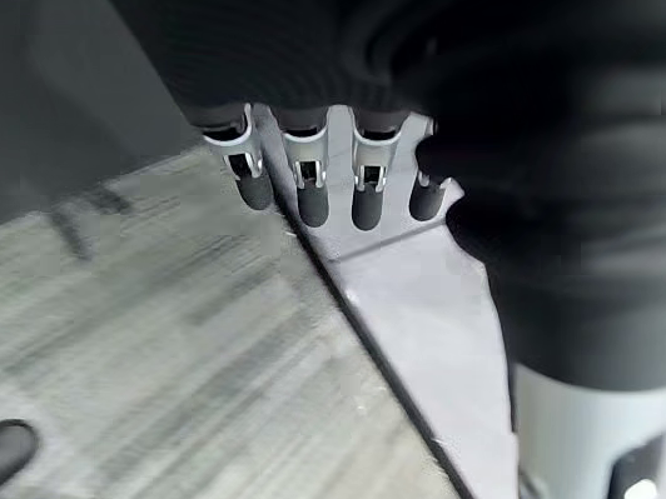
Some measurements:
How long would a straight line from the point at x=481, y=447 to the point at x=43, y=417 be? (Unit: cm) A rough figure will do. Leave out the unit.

64

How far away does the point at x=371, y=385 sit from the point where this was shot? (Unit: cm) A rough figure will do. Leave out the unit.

72

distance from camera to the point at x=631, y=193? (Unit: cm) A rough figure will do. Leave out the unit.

5

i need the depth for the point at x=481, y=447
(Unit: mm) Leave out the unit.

649

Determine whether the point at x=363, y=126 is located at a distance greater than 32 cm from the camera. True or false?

false

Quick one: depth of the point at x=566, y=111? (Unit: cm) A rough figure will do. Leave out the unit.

5

